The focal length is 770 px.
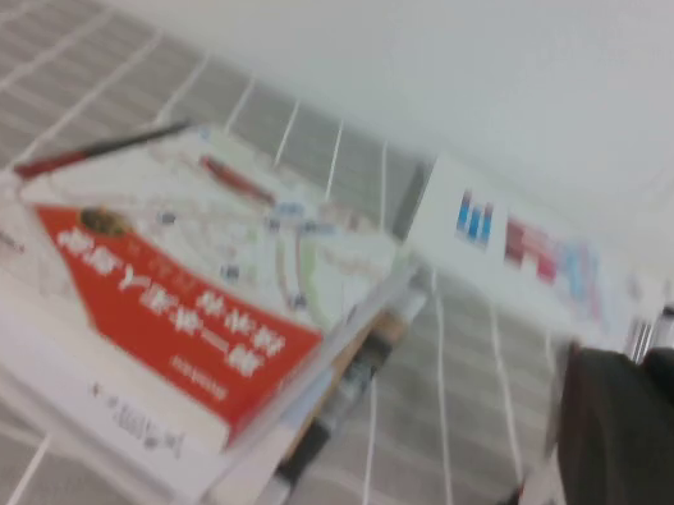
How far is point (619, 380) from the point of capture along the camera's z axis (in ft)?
0.33

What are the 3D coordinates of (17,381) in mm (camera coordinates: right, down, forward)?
(-136, 55, 333)

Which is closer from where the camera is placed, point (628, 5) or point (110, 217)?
point (110, 217)

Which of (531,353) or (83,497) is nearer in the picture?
(83,497)

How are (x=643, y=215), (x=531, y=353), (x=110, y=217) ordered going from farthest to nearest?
(x=643, y=215) → (x=531, y=353) → (x=110, y=217)

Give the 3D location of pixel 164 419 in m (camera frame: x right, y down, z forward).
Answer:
(-0.073, 0.071, 0.330)

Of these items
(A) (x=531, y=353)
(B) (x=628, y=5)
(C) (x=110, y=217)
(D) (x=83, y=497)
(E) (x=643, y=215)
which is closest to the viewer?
(D) (x=83, y=497)

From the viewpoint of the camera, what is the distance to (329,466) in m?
0.38

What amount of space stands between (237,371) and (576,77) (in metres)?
0.52

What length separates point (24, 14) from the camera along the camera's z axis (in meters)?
0.65

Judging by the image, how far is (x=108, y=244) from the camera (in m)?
0.40

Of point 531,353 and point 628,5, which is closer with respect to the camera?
point 531,353

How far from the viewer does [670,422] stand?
9.1 centimetres

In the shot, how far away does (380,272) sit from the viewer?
0.49 meters

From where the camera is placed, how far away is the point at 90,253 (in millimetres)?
383

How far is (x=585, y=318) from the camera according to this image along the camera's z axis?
0.63 meters

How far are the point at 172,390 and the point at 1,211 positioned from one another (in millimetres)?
133

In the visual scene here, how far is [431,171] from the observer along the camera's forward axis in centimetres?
74.5

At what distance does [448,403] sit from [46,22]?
0.47 meters

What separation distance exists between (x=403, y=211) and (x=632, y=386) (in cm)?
57.1

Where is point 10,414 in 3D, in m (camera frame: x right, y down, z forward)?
(-0.136, 0.068, 0.326)

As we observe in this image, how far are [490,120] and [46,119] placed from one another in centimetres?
42.6

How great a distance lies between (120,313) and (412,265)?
23.2 centimetres
